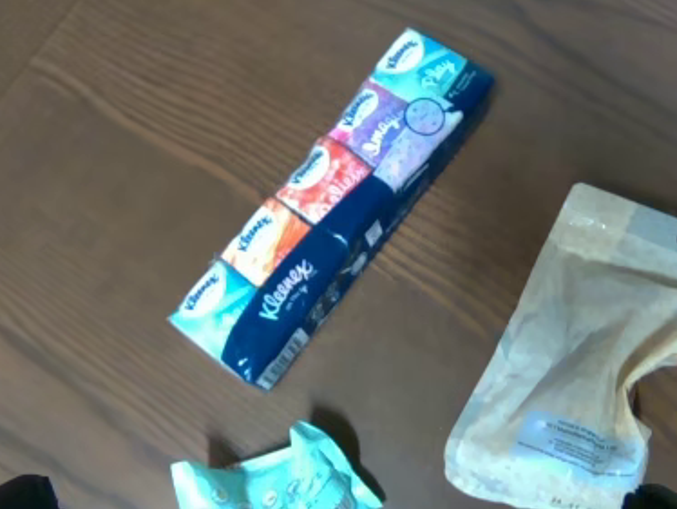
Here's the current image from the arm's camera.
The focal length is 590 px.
How much is the width of the blue tissue pack near 373,165 in cm?
Approximately 8.0 cm.
Depth of the teal packet near 265,504 from the viewer in cm?
Approximately 37.8 cm.
Measure the blue tissue pack near 373,165 for me, longest side. Measure in cm.
Approximately 26.4 cm.
